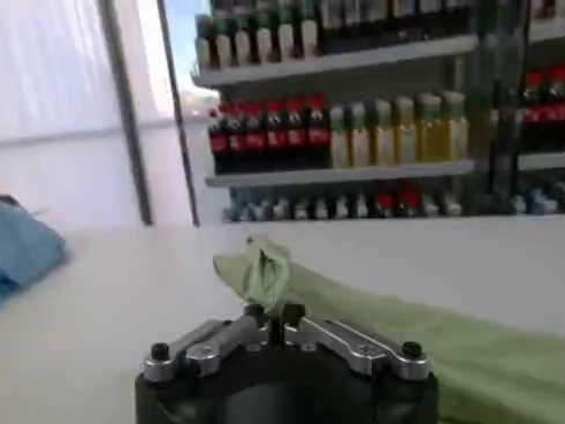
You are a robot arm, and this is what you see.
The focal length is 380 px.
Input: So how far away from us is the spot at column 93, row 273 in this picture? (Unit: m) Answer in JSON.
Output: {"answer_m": 0.51}
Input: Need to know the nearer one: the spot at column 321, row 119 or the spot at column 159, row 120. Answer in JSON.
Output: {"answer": "spot at column 321, row 119"}
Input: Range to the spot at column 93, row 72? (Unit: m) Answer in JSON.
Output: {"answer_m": 1.99}
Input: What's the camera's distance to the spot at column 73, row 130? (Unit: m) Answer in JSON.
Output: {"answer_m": 2.11}
